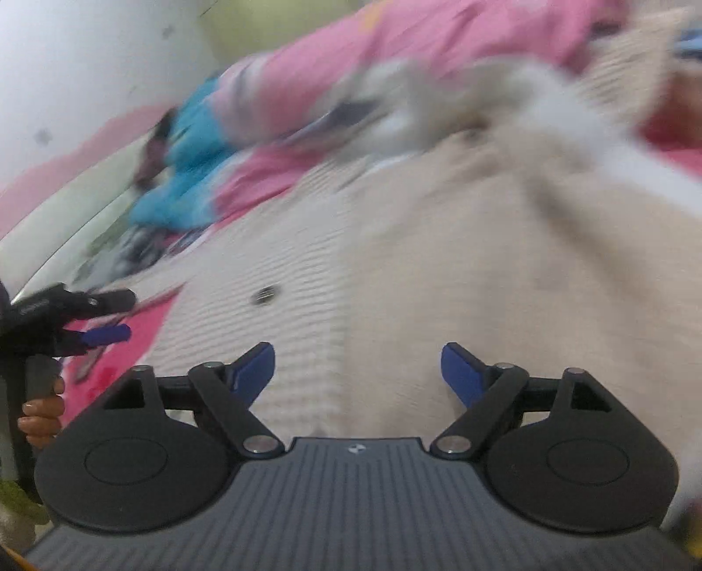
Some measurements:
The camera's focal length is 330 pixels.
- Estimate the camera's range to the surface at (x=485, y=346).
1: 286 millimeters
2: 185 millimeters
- 2
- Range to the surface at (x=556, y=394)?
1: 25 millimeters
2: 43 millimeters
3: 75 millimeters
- 3
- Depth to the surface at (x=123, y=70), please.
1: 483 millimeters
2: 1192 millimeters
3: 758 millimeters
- 2
